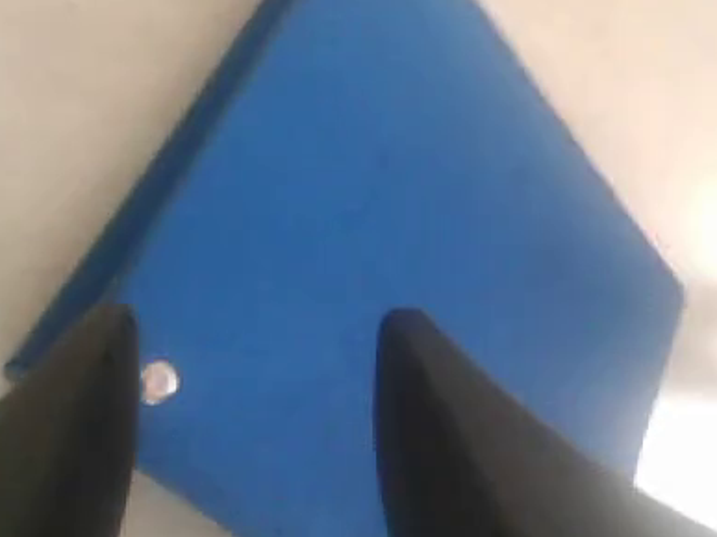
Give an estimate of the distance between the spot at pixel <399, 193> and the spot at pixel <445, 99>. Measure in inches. around 1.3 inches
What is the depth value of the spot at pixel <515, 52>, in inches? around 11.5 inches
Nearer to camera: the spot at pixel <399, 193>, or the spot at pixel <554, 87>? the spot at pixel <399, 193>
